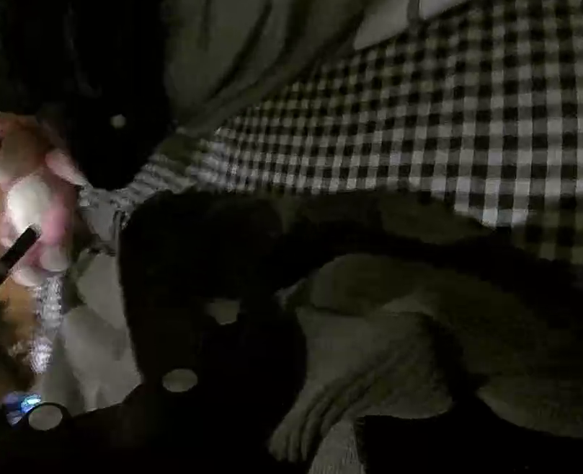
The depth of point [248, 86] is thirty-four centimetres.
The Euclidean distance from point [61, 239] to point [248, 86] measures fifty-one centimetres.
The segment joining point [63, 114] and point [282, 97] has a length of twenty-five centimetres.
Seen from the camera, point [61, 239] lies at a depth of sixty-nine centimetres.
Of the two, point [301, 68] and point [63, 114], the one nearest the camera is point [301, 68].
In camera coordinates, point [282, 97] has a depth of thirty-five centimetres.
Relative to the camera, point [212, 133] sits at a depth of forty-two centimetres.
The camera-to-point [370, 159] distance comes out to twenty-seven centimetres.
